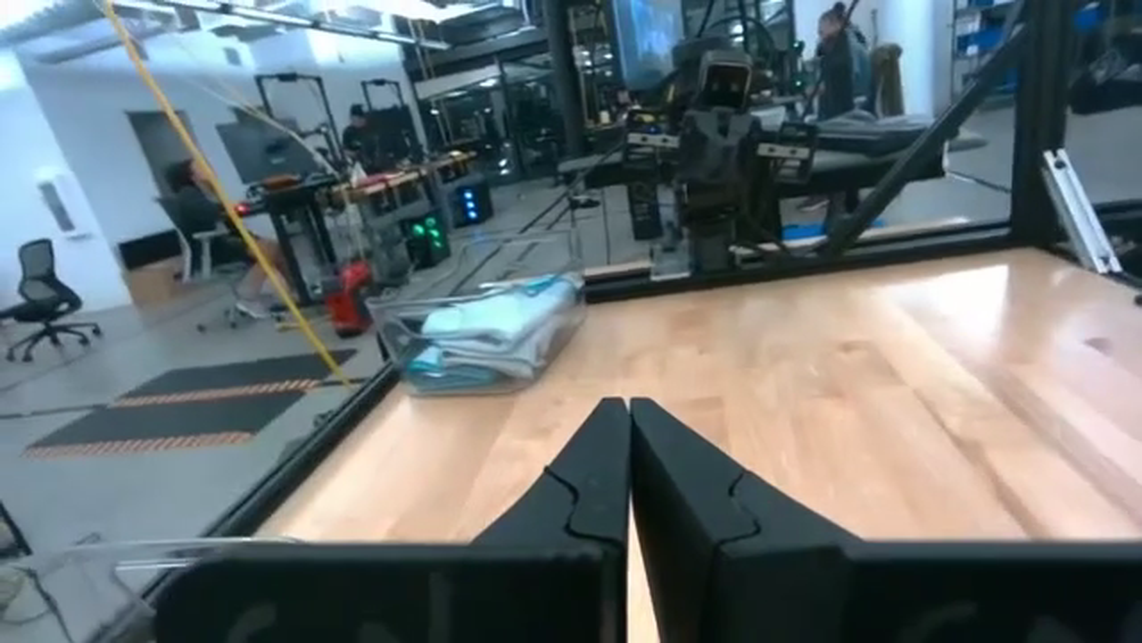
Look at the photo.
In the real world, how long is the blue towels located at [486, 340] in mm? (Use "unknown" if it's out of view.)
~195 millimeters

